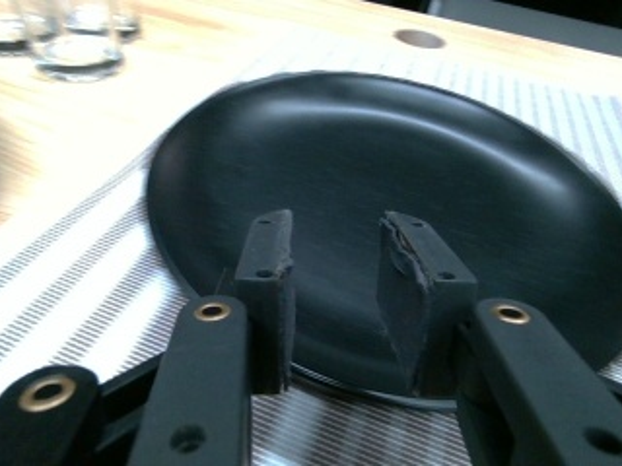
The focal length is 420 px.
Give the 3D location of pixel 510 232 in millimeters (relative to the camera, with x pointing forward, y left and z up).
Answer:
(198, -93, 0)

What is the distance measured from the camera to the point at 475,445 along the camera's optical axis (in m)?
0.067

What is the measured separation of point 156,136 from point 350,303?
6.03 inches

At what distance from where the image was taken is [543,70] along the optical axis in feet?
1.264

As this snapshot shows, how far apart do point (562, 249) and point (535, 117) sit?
0.165 metres

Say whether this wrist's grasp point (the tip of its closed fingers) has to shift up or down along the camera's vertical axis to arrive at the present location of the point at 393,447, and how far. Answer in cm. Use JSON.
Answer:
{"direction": "down", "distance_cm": 6.0}

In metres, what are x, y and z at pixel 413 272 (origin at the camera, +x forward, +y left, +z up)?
(0.082, -0.020, -0.008)

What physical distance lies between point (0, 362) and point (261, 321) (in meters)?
0.114

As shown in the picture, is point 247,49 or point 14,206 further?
point 247,49

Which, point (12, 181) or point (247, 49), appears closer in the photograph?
point (12, 181)

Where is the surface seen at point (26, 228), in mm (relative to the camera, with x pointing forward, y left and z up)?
(179, 123, 2)

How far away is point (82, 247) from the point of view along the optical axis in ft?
0.573

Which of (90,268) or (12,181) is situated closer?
(90,268)

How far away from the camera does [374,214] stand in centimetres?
20.1

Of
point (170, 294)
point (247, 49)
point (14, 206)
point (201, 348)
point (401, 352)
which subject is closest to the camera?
point (201, 348)

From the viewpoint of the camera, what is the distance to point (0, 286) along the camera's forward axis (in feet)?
0.512

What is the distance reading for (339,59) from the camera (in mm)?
351

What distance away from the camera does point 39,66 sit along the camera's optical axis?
27.0 cm

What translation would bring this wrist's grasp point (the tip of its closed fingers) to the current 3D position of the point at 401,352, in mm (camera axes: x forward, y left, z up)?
(-25, -12, -18)

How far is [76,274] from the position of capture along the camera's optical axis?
16.4cm

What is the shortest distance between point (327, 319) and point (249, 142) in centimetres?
11.2

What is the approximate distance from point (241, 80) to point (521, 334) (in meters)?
0.280

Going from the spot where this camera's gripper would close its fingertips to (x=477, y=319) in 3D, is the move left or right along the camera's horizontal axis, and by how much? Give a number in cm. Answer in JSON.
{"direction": "right", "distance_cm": 2.1}

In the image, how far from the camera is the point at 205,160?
203 mm

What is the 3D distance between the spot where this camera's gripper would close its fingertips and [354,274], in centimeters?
6.2

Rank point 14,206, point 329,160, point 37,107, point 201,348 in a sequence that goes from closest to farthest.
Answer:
point 201,348 < point 14,206 < point 329,160 < point 37,107

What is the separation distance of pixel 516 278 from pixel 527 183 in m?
0.067
